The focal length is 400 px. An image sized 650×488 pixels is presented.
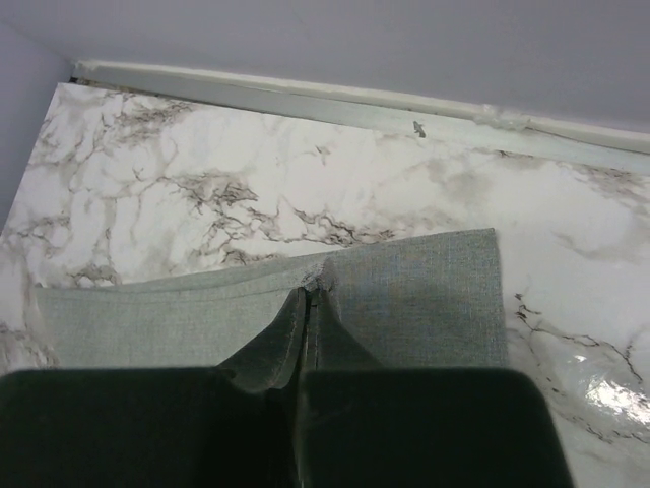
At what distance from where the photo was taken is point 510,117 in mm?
241

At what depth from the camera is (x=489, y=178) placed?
0.236m

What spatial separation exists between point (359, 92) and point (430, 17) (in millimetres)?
110

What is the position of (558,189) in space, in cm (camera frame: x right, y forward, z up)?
(12.6, 21.6, 3.1)

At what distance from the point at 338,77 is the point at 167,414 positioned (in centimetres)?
30.1

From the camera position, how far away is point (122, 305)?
0.386m

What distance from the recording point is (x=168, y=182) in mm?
388

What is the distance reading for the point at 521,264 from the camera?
8.59 inches

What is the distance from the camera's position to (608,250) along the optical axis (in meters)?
0.199

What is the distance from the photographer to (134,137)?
43.4cm

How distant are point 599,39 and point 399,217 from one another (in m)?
0.135

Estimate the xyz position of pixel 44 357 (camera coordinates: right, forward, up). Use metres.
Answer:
(-0.317, 0.440, -0.124)

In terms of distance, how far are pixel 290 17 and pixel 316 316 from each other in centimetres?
20.5

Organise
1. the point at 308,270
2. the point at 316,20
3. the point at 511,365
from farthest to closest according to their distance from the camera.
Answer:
the point at 308,270 > the point at 316,20 > the point at 511,365

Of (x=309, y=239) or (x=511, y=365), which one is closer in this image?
(x=511, y=365)

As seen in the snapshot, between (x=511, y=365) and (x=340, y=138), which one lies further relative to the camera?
(x=340, y=138)

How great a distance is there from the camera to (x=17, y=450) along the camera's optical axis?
0.030 meters

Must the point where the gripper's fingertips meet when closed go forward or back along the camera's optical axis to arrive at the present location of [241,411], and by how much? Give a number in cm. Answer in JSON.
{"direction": "back", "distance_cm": 10.4}

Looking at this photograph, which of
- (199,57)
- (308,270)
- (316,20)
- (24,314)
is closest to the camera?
(316,20)

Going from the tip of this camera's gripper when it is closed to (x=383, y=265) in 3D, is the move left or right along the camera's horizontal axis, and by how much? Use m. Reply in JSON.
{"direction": "right", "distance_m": 0.042}

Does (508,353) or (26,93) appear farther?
(26,93)

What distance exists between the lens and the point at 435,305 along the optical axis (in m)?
0.236

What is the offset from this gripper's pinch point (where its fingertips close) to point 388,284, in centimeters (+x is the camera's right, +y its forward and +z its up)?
(4.5, 10.4, -0.4)

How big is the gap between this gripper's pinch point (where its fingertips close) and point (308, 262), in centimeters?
13.8

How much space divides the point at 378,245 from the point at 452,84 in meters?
0.110

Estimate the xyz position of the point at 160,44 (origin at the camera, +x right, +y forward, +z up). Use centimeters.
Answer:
(-15.8, 37.5, 19.1)

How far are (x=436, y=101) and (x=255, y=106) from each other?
0.535ft
